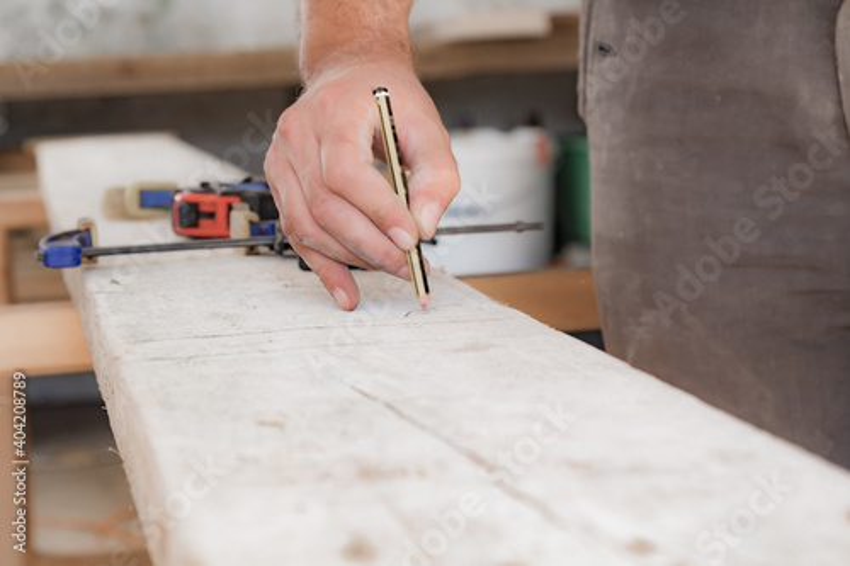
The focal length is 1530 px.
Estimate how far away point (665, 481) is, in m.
0.836
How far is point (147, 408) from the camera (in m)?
0.929
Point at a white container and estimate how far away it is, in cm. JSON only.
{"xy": [498, 201], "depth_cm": 232.9}
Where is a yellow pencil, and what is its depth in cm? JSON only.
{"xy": [400, 189], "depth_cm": 111.1}
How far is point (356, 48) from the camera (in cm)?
124.3
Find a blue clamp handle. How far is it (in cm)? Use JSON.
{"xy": [65, 249], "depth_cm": 125.7}
